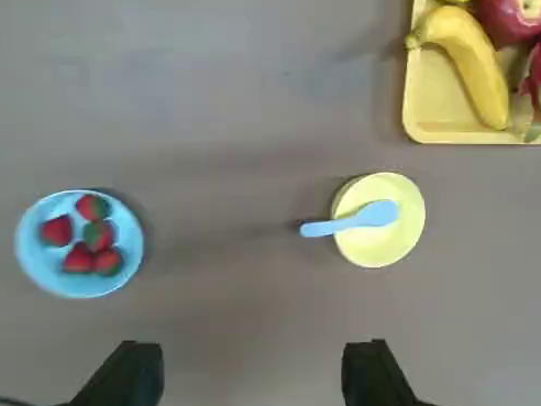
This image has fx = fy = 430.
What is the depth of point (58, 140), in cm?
45.1
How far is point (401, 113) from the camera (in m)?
0.533
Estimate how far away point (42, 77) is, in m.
0.432
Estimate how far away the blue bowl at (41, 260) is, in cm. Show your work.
Real size ≈ 12.6 cm
Edges: (14, 244), (143, 244)
Size in pixels = 143 - 14 = 129 px
Distance from the camera = focal length * real size / size in pixels = 430 * 12.6 / 129 = 42.0 cm
